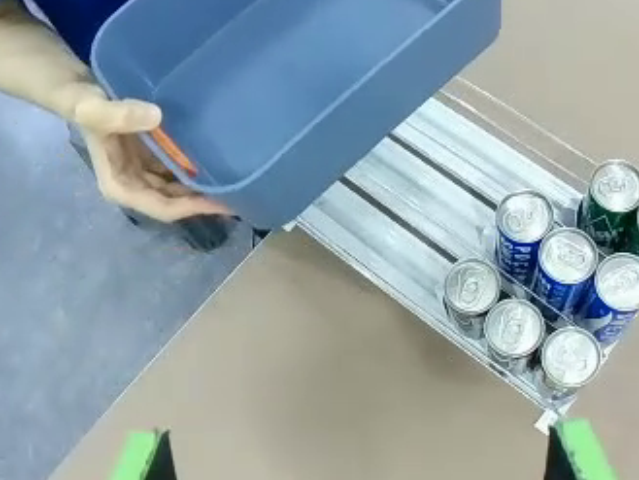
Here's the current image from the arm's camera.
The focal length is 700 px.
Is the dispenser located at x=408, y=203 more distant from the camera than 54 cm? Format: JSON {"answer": true}
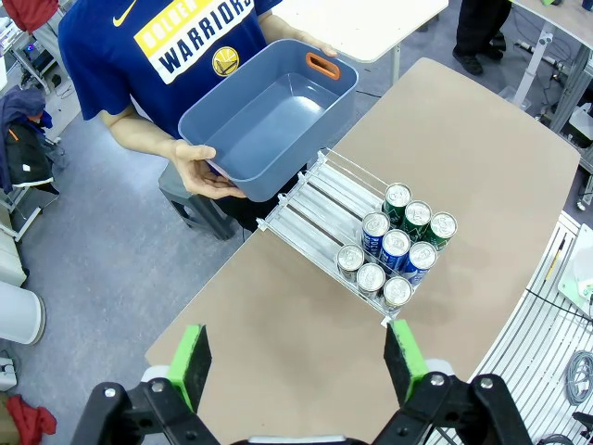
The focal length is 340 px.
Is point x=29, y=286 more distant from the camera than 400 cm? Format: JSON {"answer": false}
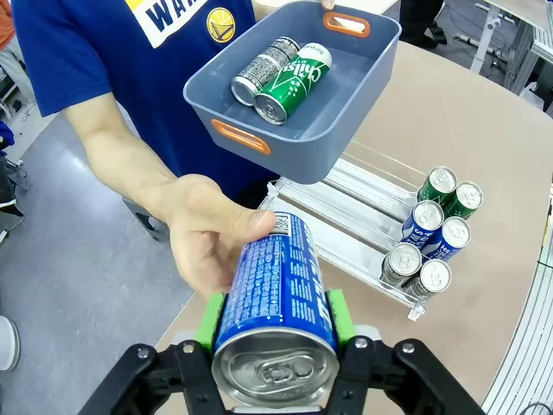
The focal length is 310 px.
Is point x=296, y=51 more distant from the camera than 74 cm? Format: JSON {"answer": false}
